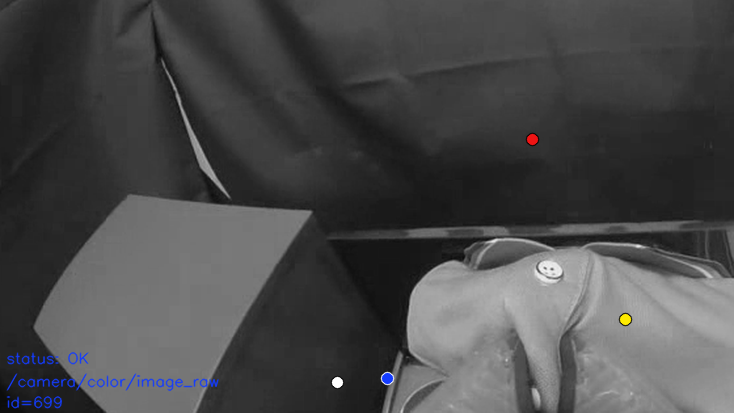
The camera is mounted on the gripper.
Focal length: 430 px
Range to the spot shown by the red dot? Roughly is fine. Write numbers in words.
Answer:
eighty-three centimetres
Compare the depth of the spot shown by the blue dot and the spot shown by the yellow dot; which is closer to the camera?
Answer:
the spot shown by the yellow dot
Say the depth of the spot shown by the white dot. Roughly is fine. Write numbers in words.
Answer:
forty-one centimetres
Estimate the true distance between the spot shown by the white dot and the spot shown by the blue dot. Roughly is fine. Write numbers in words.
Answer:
nine centimetres
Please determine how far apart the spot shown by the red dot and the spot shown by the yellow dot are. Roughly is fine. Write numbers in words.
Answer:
seventy-eight centimetres
